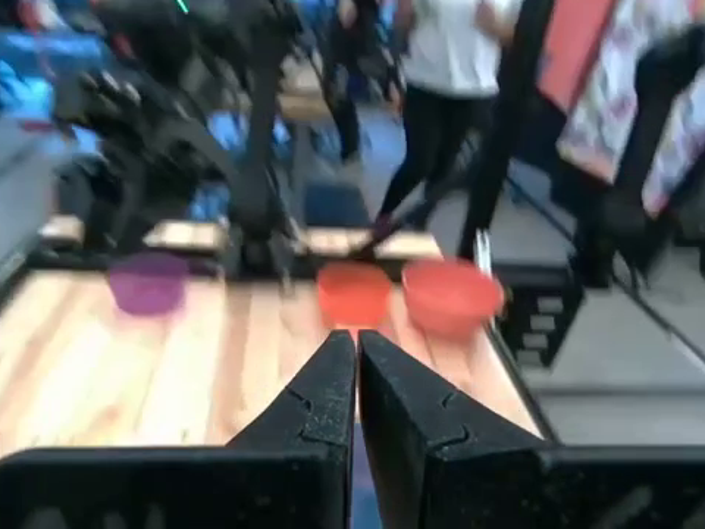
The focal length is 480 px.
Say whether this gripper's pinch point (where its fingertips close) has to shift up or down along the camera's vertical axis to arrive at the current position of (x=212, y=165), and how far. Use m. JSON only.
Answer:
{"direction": "up", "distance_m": 0.110}

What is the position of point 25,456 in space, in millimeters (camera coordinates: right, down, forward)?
(-24, 14, 33)

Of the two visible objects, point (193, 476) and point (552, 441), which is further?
point (552, 441)

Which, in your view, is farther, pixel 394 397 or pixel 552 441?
pixel 552 441

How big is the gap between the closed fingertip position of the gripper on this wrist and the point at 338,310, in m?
0.64

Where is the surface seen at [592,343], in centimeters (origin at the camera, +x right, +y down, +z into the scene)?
(122.4, 40.4, 253.5)

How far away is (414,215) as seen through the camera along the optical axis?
32.39 inches

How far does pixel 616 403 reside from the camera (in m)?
2.16

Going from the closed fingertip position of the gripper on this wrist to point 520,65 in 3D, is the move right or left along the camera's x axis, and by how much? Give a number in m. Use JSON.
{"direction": "right", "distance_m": 0.237}

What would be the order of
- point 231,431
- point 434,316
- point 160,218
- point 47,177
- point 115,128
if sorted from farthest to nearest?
1. point 47,177
2. point 434,316
3. point 231,431
4. point 160,218
5. point 115,128

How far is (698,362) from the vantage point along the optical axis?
251.9cm

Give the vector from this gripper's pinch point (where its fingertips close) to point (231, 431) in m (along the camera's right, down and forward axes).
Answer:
(-0.142, 0.174, 0.432)

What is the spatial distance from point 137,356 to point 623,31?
136.97 inches

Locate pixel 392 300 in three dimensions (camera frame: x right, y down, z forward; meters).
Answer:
(0.067, 0.061, 0.818)

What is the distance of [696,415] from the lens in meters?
2.18

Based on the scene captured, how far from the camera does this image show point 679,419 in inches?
84.05

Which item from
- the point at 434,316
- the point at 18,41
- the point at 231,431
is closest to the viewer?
the point at 231,431

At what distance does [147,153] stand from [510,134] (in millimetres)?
557

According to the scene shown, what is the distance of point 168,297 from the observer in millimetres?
727

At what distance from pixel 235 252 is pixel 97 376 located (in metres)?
0.30

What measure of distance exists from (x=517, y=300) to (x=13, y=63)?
5.00 metres

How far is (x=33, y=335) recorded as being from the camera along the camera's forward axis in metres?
0.62

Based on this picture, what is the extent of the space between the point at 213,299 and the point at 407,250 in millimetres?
381

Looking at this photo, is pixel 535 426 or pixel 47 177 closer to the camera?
pixel 535 426

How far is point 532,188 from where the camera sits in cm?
375.9

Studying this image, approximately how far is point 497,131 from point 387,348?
72.6 centimetres

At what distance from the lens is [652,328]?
2715mm
